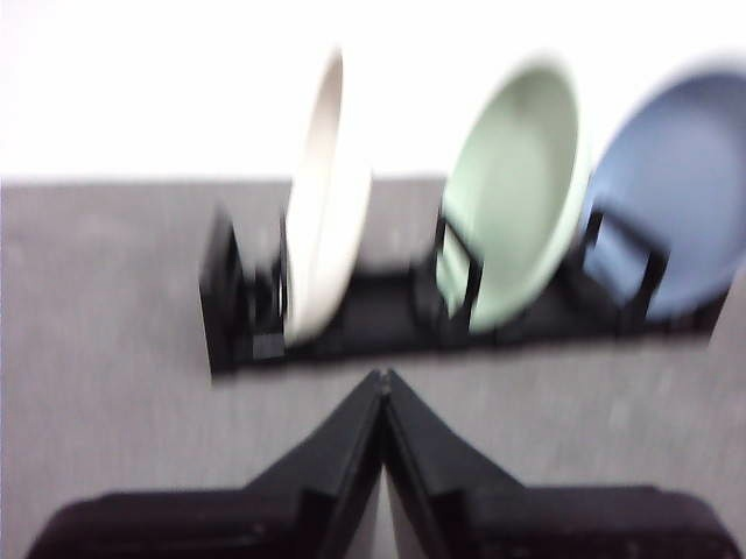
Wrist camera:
[request] How far across, left or right, is the blue plate seen at (682, 192) from the jaws?
[reply] Right 25.5cm.
[request] Tell me how much farther the gripper must advance to line up with the blue plate seen at (682, 192).
[reply] 34.7cm.
